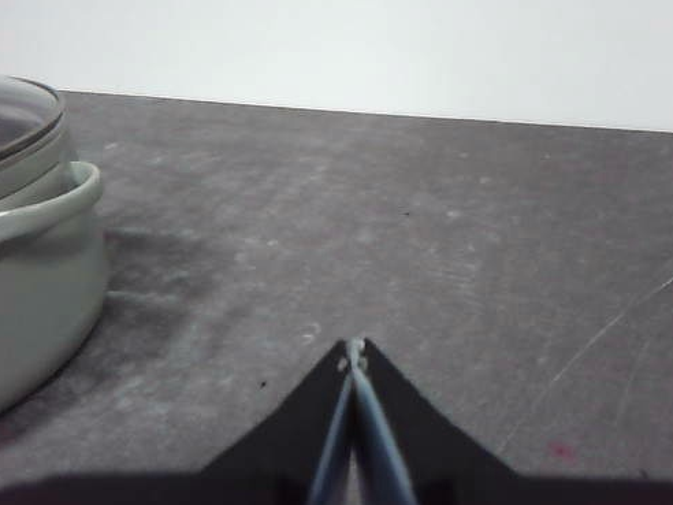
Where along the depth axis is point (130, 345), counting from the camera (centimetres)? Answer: Roughly 38.5 centimetres.
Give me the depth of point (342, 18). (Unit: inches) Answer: Roughly 29.8 inches.
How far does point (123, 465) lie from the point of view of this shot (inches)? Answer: Roughly 12.1 inches.
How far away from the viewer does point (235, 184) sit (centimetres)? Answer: Roughly 60.2 centimetres.
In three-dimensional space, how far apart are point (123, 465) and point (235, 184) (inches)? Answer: Roughly 13.4 inches.
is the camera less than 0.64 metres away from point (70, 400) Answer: Yes.
